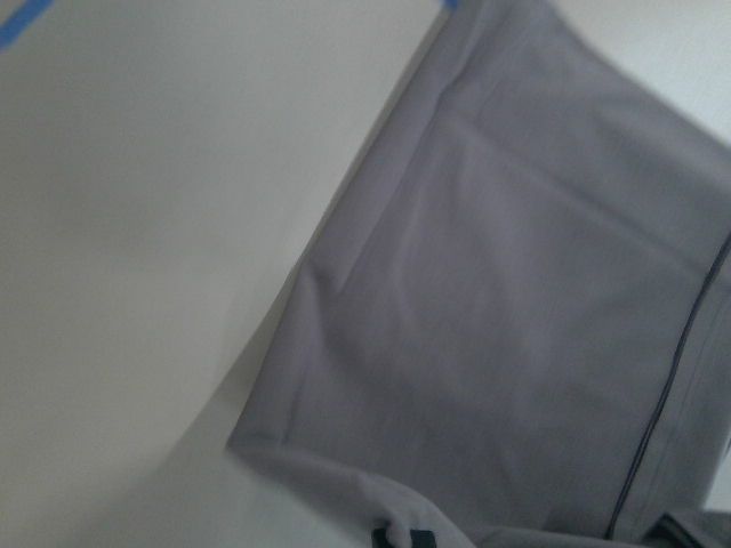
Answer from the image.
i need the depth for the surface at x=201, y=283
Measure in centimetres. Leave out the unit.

29.5

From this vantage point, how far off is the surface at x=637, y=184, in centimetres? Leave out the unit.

36.8

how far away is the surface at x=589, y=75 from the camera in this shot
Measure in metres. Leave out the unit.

0.364

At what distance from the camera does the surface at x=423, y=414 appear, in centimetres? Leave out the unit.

31.8

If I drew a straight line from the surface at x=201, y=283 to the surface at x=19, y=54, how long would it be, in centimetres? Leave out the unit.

15.4

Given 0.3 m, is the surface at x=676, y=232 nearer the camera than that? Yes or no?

no

